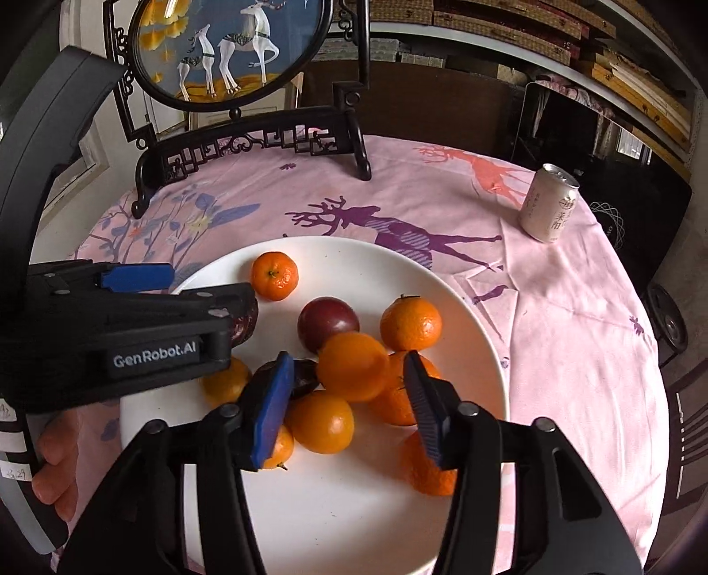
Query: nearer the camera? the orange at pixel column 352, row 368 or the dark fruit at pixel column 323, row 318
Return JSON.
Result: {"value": "orange"}
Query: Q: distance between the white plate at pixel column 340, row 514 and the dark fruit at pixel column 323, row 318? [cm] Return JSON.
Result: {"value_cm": 12.4}
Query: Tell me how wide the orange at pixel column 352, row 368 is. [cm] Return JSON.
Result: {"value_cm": 3.9}
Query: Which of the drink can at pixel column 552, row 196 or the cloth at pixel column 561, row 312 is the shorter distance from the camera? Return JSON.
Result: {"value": "cloth"}
